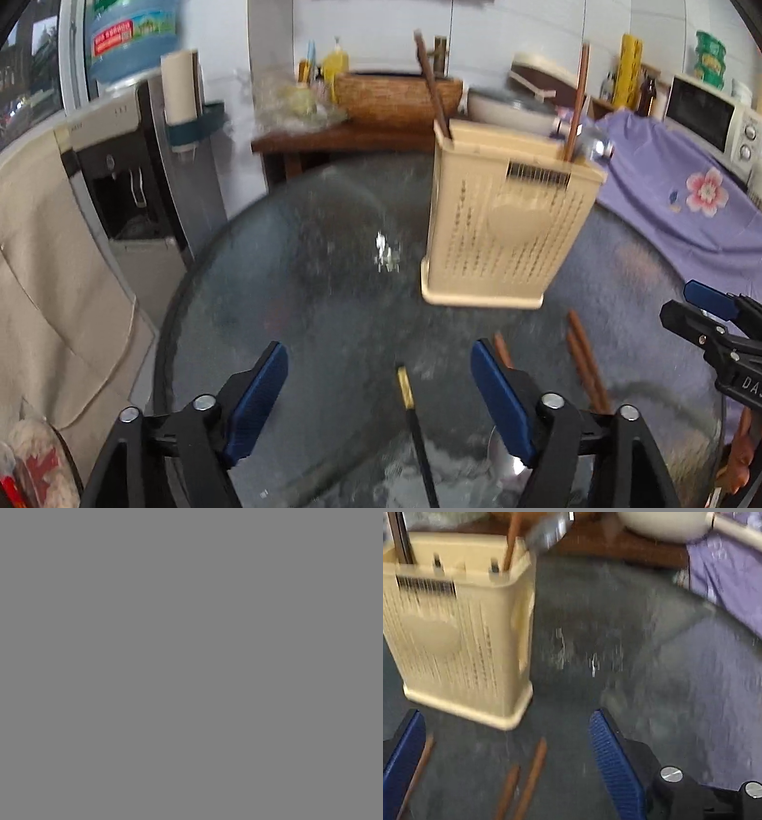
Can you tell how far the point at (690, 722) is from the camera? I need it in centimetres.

31.3cm

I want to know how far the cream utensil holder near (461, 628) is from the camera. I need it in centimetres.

21.8cm

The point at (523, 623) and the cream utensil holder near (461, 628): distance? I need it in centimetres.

4.9cm

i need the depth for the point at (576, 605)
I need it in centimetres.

47.2cm

